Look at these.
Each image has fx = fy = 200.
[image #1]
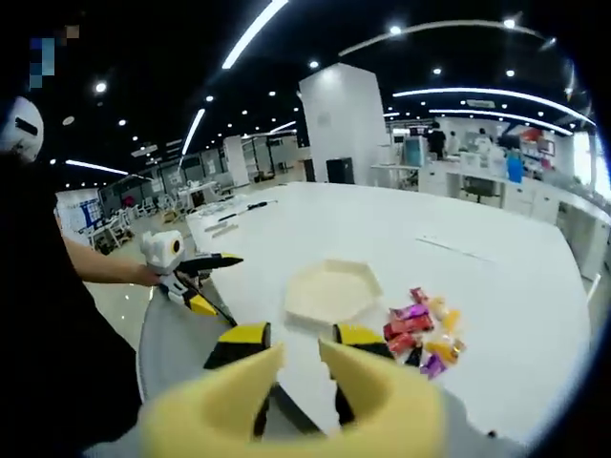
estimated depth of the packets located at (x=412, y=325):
0.28 m
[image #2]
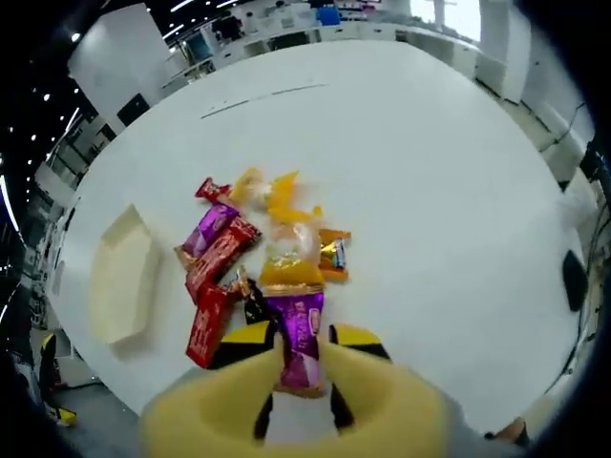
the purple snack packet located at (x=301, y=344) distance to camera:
0.11 m
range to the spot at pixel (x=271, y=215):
0.18 m
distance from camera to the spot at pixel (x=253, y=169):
0.22 m
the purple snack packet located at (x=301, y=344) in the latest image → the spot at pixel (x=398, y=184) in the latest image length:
0.17 m
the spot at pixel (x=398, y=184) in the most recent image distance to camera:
0.18 m
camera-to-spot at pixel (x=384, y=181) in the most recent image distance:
0.18 m
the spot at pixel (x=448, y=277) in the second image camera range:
0.13 m
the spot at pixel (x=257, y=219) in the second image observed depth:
0.19 m
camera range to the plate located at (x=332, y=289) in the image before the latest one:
0.44 m
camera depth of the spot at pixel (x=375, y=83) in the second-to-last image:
2.74 m
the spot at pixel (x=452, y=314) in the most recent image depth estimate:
0.12 m
